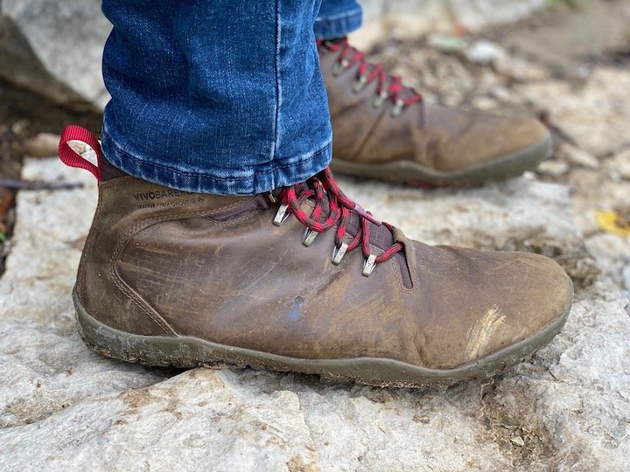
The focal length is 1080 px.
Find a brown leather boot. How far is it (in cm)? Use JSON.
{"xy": [302, 288], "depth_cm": 64.0}
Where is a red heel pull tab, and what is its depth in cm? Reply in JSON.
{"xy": [75, 156], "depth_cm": 64.4}
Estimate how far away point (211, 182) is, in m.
0.611
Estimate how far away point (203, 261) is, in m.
0.637
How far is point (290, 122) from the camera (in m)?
0.602
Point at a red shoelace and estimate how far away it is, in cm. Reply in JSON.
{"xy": [332, 218], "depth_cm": 64.9}
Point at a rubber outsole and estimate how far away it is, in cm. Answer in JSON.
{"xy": [286, 364], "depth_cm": 64.4}
